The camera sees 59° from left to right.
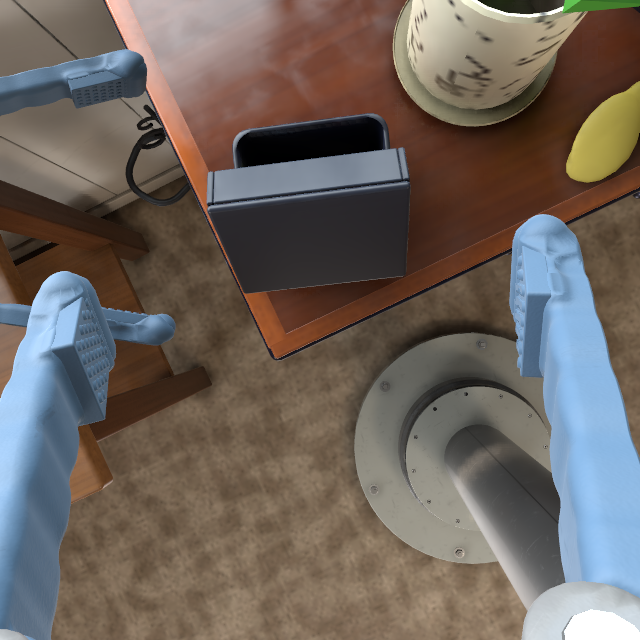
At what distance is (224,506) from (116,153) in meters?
0.858

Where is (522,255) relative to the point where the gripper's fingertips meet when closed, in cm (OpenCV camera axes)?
(5.9, -0.8, -2.4)

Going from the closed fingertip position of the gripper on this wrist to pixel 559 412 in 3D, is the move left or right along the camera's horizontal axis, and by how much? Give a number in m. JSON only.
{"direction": "right", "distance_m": 0.049}

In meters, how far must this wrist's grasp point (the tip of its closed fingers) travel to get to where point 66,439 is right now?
0.079

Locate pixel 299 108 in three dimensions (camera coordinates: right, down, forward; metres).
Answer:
(-0.013, -0.137, 0.368)

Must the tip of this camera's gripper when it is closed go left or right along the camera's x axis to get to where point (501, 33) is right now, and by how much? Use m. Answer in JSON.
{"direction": "right", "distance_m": 0.085}

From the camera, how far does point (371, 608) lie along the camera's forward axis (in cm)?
138.8

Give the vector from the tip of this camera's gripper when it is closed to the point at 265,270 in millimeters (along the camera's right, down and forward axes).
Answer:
(-22, -15, 101)

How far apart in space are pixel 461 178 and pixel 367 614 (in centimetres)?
130.8

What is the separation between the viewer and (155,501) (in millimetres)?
1420

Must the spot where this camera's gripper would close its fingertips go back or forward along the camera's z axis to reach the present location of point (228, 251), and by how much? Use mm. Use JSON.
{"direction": "forward", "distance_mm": 85}

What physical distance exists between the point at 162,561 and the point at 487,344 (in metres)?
0.959

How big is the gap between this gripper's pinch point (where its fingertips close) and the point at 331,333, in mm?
196

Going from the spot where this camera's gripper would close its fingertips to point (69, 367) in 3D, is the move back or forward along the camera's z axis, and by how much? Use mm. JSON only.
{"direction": "back", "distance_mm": 34}

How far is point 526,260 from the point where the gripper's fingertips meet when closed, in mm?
65

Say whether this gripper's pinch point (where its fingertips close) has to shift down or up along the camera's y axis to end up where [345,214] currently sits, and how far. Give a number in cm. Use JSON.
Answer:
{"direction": "up", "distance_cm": 3.5}

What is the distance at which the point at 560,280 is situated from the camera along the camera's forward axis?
0.452 feet

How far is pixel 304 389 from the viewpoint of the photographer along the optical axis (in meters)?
1.394

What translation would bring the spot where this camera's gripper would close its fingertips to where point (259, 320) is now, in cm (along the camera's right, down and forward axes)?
(-3.5, 1.0, 19.4)

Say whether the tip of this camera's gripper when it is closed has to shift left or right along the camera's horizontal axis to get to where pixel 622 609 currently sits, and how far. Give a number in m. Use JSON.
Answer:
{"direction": "right", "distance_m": 0.041}
